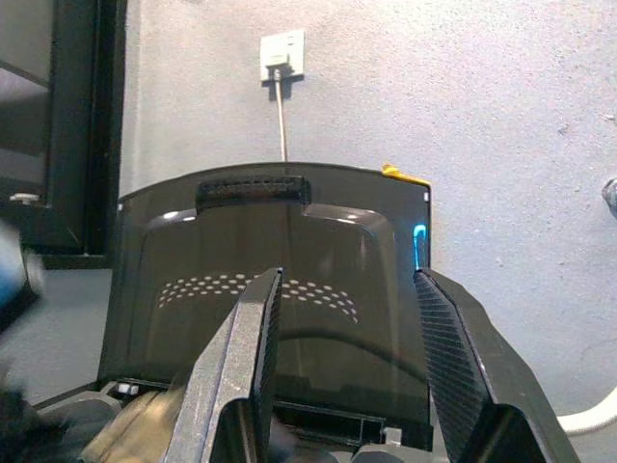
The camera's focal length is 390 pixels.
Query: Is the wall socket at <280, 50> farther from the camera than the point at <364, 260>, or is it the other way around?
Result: The wall socket at <280, 50>.
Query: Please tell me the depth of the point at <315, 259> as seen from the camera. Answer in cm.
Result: 43 cm.
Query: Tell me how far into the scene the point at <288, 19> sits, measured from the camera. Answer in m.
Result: 0.66 m.
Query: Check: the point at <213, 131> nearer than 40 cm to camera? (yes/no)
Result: No.
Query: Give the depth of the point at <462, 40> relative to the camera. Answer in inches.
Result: 23 in.
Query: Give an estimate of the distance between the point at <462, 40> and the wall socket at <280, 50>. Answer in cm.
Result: 29 cm.
